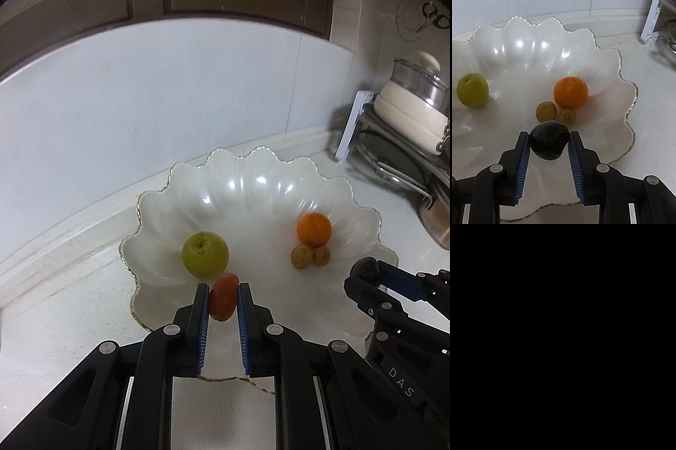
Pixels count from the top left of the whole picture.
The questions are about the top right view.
> What would you say the width of the dark plum located at x=550, y=140 is (centimeters)?
The real width of the dark plum located at x=550, y=140 is roughly 2.5 centimeters.
> What distance is the tabletop located at x=670, y=121 from the camera at (centimeters)?
The depth of the tabletop located at x=670, y=121 is 21.9 centimeters.
